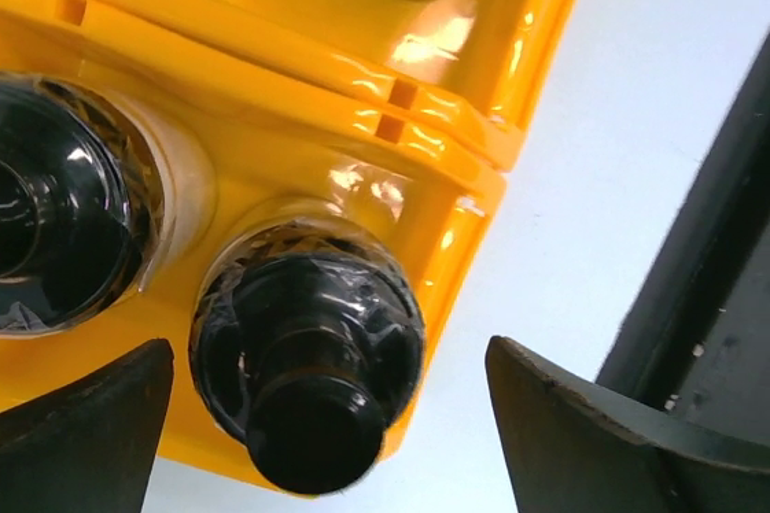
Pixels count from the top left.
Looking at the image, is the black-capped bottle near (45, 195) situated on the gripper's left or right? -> left
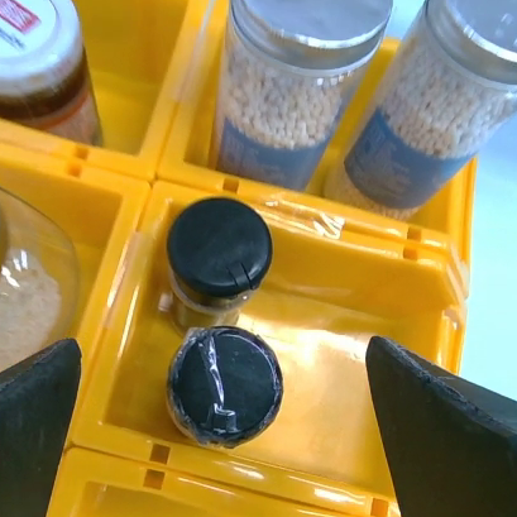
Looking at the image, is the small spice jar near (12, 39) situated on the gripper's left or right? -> left
